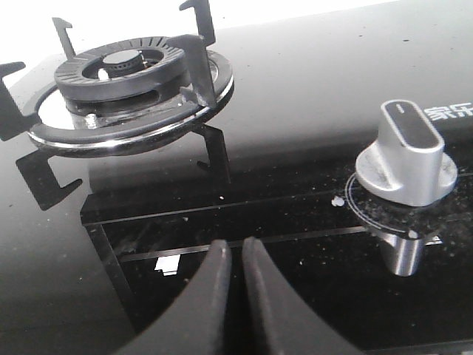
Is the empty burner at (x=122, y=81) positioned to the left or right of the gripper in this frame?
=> left
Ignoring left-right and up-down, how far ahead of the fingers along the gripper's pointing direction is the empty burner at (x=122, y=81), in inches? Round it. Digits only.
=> 7
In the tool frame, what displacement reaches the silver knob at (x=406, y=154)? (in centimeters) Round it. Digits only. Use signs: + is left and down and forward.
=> (-7, -2, 4)
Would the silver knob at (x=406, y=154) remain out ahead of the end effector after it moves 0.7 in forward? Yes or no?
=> Yes.
